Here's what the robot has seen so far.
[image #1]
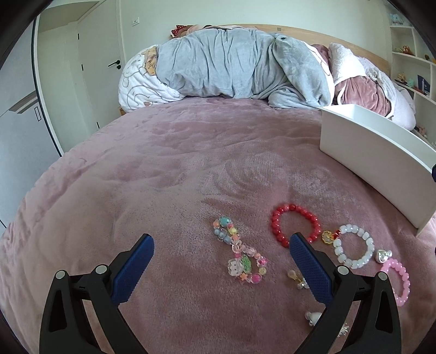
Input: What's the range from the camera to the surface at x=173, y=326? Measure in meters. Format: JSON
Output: {"value_m": 0.116}
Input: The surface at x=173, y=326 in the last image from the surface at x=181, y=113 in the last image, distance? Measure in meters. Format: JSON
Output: {"value_m": 0.636}
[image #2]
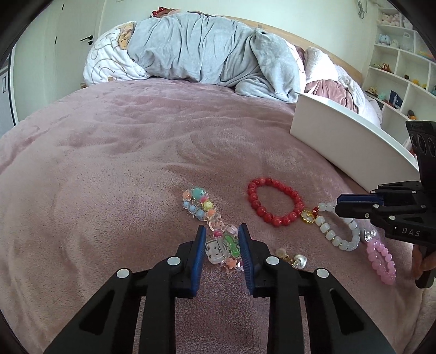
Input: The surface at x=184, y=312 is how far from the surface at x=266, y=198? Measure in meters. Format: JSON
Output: {"value_m": 0.143}
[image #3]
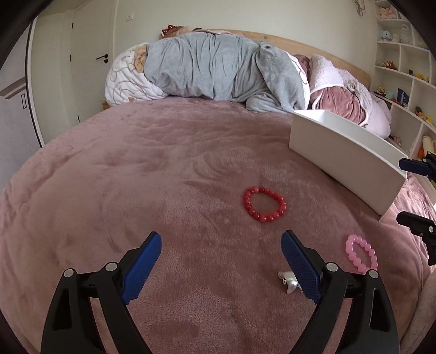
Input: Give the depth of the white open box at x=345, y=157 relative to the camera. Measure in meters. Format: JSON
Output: {"value_m": 0.251}
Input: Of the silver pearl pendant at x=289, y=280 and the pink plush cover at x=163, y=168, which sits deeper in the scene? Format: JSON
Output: {"value": "pink plush cover"}
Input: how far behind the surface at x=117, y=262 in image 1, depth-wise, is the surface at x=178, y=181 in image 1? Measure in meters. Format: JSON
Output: {"value_m": 0.222}
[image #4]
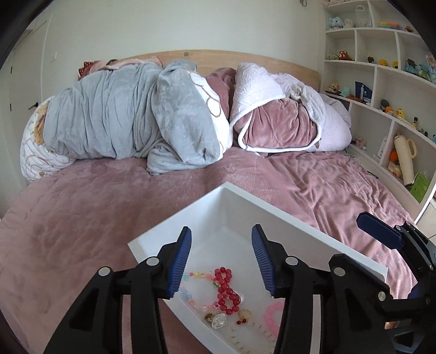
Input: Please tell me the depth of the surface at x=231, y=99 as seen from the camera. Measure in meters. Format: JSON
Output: {"value_m": 0.600}
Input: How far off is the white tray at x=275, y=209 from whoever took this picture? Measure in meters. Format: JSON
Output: {"value_m": 0.220}
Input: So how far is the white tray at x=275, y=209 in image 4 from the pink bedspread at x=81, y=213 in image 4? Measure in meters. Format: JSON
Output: {"value_m": 0.489}
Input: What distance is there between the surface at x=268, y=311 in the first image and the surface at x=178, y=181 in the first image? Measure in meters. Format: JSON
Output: {"value_m": 0.244}
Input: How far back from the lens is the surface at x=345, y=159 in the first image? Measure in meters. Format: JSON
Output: {"value_m": 0.255}
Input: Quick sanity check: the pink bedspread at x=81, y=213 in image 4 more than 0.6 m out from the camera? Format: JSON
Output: {"value": false}
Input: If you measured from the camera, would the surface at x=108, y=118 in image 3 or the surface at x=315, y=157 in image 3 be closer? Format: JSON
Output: {"value": "surface at x=315, y=157 in image 3"}
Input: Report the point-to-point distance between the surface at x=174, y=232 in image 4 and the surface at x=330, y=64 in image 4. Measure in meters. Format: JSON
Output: {"value_m": 1.547}
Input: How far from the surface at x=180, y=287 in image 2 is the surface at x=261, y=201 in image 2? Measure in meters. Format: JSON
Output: {"value_m": 0.135}
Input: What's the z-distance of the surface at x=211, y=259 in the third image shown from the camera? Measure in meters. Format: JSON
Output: {"value_m": 0.176}
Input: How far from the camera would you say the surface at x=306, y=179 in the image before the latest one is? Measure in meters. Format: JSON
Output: {"value_m": 0.281}
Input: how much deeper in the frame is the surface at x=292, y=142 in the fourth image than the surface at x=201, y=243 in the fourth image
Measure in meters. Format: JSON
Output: {"value_m": 0.371}
